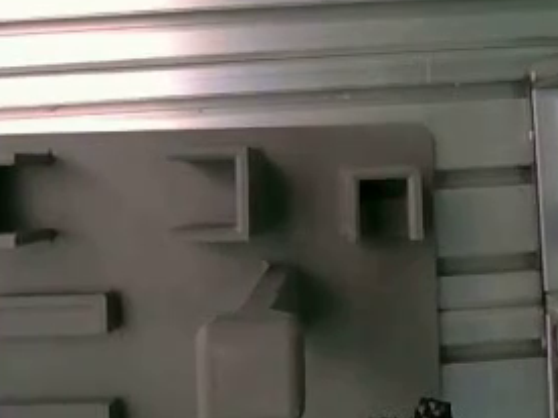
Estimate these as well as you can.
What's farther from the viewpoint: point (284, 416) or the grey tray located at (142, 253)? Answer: The grey tray located at (142, 253)
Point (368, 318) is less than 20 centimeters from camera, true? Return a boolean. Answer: False
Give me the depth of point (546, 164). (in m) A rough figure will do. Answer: Around 0.35 meters
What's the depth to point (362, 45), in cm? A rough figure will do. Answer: Around 36 centimeters
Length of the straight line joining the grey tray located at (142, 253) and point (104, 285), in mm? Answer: Around 22 millimeters
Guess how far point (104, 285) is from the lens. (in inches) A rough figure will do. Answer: Around 15 inches
